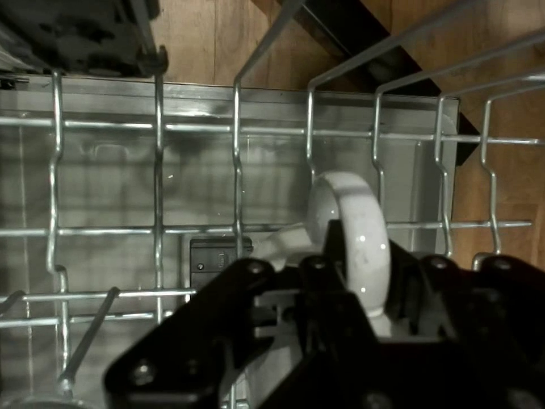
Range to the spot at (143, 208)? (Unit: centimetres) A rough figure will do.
64

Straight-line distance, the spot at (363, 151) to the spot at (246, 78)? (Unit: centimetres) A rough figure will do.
28

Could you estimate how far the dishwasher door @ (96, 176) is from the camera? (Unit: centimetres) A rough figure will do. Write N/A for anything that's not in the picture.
62

